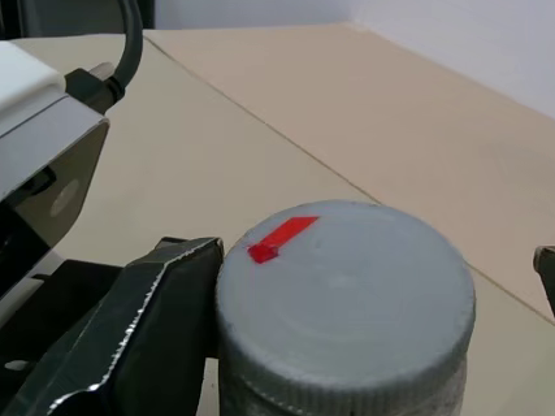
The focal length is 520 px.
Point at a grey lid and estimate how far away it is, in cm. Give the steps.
Pixel: (346, 300)
Opposite edges: (219, 310), (473, 310)
Size in pixels = 473 - 219 = 254 px
Real size ≈ 4.2 cm
Distance from the camera = focal length · real size / size in pixels = 520 · 4.2 / 254 = 8.6 cm
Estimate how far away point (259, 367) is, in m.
0.07
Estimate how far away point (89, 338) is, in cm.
6.2
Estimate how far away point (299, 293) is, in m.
0.08
